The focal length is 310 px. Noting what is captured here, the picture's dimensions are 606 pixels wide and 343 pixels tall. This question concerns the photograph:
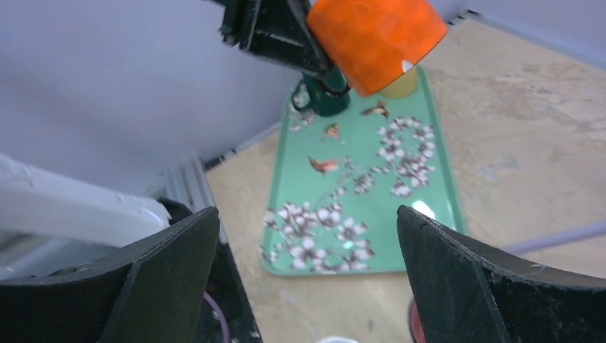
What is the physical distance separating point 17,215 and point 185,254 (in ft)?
0.950

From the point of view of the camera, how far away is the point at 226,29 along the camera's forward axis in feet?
0.861

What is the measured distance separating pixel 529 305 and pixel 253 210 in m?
0.531

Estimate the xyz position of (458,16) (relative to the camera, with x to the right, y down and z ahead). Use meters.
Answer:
(0.367, -0.390, 0.754)

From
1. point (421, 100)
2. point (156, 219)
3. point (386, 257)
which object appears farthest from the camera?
point (421, 100)

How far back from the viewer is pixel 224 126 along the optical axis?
27.52 inches

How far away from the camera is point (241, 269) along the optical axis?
50.7 cm

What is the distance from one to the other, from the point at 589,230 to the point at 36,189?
61.6cm

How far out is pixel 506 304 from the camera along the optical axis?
0.069 metres

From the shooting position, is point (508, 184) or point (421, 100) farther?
point (421, 100)

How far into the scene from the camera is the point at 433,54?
673mm

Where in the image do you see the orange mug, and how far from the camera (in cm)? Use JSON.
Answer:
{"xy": [375, 39], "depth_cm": 22.8}

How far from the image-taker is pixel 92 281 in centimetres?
6.4

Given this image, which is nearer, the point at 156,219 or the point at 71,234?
the point at 71,234

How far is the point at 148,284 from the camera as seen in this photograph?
8.4cm

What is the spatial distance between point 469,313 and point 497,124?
0.530m

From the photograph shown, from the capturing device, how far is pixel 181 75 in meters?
0.589

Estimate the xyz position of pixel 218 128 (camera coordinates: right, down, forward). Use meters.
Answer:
(-0.203, -0.107, 0.696)
